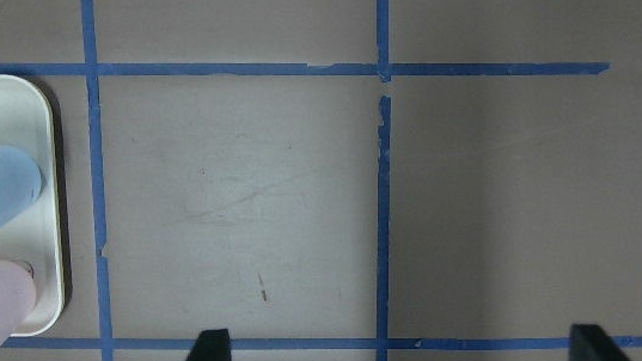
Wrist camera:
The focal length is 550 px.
Which side of the pink cup at pixel (x=0, y=287) do I put my fingers on to slide it farther from the gripper, left or right, in the camera view?
Answer: Right.
Starting from the middle of the photo, should the arm slide left or right to avoid the pink cup at pixel (x=0, y=287)?
Answer: Right.
